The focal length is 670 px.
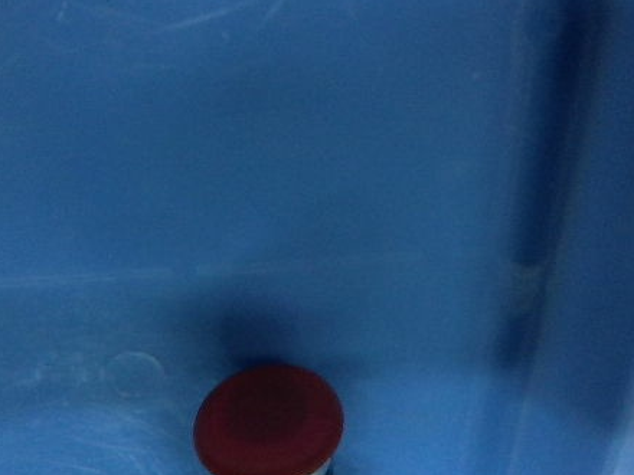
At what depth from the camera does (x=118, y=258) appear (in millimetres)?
167

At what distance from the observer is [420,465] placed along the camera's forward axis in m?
0.21

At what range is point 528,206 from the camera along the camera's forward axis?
0.17 meters

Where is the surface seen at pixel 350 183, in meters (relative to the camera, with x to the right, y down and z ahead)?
(0.008, -0.013, 0.162)

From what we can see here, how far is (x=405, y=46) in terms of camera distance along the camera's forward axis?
14.8 cm

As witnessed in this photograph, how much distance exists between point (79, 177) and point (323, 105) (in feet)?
0.19

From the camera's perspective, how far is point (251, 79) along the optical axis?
149 mm

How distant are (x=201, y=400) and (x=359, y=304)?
55mm

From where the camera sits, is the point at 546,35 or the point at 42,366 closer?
the point at 546,35

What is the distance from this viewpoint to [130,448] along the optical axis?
0.650 ft

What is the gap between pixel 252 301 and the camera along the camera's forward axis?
6.94 inches

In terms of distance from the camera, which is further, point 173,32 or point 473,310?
point 473,310

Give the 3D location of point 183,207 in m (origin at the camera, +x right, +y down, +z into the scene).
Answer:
(-0.032, -0.007, 0.162)

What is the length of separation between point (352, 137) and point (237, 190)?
0.03 metres

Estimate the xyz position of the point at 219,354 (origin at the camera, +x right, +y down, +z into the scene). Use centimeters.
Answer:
(-2.7, 3.3, 18.4)

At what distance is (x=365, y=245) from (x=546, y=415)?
7.6 cm

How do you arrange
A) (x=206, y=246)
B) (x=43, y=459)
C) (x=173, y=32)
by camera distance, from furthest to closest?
(x=43, y=459)
(x=206, y=246)
(x=173, y=32)

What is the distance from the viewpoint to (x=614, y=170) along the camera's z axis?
0.15 meters

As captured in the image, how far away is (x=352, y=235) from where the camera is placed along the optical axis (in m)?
0.17

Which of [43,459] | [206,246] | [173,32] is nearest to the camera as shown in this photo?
[173,32]

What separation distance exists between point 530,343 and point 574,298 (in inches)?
0.83

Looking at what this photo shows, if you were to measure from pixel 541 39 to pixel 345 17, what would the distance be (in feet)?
0.14

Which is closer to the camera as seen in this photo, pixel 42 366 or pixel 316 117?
pixel 316 117
